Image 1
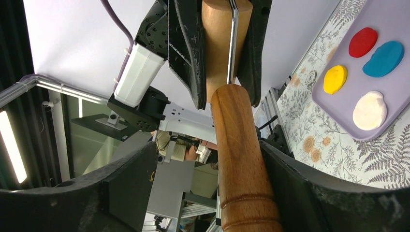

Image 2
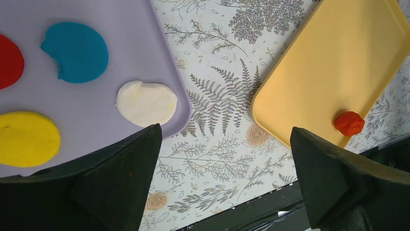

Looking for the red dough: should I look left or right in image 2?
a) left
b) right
a)

